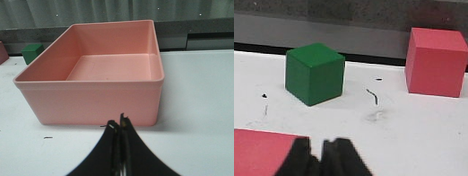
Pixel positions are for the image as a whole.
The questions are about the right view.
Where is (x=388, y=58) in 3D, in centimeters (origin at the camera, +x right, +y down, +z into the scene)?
(5.0, -3.9, 58.4)

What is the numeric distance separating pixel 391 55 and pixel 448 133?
0.520 ft

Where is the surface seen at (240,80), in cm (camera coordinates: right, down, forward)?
(-12.9, -0.9, 51.0)

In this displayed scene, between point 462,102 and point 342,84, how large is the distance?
0.139 meters

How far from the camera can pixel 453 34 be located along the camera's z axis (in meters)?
0.533

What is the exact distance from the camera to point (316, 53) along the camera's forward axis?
480 millimetres

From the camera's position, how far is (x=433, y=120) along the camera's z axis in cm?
47.6

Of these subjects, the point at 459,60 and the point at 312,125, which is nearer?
the point at 312,125

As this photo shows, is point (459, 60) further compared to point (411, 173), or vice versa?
point (459, 60)

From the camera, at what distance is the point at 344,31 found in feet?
1.857

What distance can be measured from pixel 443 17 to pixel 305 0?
0.567ft

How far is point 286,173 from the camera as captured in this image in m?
0.096

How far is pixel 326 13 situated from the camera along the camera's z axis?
554 millimetres

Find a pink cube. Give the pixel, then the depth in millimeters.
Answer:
(248,174), 285 millimeters

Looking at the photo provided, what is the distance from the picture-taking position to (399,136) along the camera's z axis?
446 millimetres

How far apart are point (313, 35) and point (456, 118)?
0.691ft

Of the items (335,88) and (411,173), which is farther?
(335,88)

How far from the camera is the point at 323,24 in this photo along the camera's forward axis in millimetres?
562
